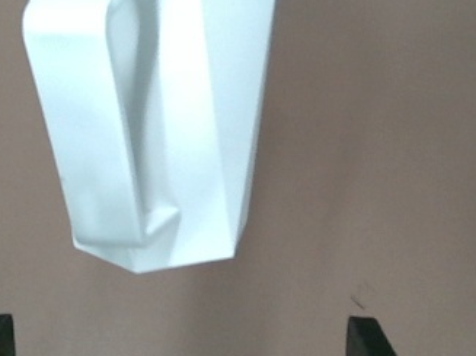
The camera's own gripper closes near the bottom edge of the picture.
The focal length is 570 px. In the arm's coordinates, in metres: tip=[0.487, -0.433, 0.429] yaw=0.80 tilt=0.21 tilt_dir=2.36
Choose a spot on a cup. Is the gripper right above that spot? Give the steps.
Cup: at (159, 102)
Where the gripper would land: (207, 247)
Offset right in the image ≈ -0.004 m
Offset up in the image ≈ 0.070 m
Image right, in the arm's axes = (cos(yaw), sin(yaw)) = (cos(0.80), sin(0.80)) = (0.697, 0.717)
Image up, in the arm's axes = (-sin(yaw), cos(yaw)) = (-0.717, 0.697)
Move = offset right * image right + offset up * image up = -0.004 * (0.697, 0.717) + 0.070 * (-0.717, 0.697) = (-0.053, 0.046) m
New position = tip + move = (0.487, -0.433) + (-0.053, 0.046) = (0.434, -0.387) m
Length of the move = sqrt((-0.053)^2 + 0.046^2) = 0.070 m
Lined up (within 0.02 m)? 0.070 >= 0.02, so no
